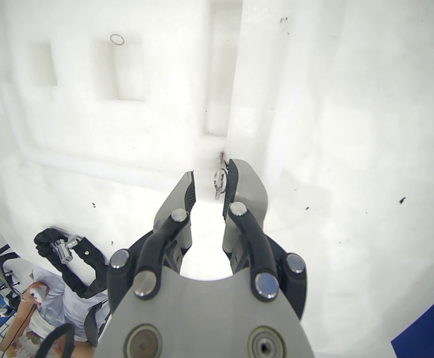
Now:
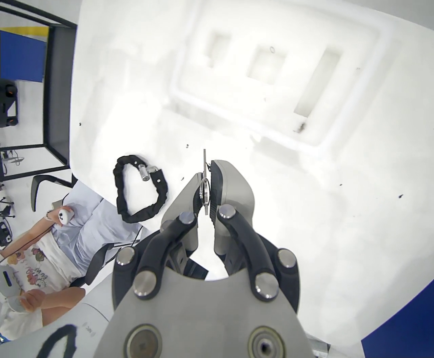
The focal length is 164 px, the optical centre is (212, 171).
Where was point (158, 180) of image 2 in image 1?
[86, 252]
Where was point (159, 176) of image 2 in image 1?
[86, 247]
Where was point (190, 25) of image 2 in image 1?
[3, 51]
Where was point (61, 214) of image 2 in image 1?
[32, 294]
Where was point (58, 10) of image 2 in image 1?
out of view
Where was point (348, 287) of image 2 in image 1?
[355, 313]
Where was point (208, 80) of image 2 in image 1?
[58, 122]
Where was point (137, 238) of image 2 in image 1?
hidden
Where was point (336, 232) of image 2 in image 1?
[323, 266]
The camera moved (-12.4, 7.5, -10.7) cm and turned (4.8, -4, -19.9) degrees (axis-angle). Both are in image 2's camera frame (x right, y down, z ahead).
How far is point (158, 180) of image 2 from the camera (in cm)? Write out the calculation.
Same point in image 1: (86, 252)
Lens distortion: too large to triangulate
Depth by eye ≈ 41.9 cm
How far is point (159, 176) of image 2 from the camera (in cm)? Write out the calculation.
Same point in image 1: (86, 247)
Lens distortion: too large to triangulate
Depth by eye ≈ 41.7 cm
